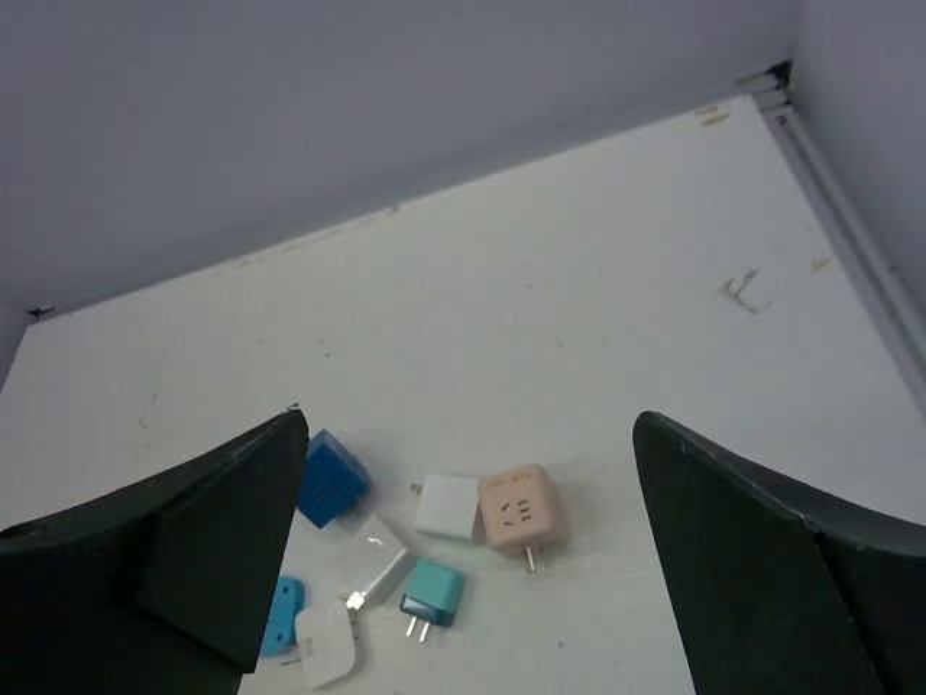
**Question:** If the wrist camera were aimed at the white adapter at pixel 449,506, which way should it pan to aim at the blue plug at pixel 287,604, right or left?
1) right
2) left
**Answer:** 2) left

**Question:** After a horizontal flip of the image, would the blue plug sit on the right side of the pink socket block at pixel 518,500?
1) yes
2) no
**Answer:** 1) yes

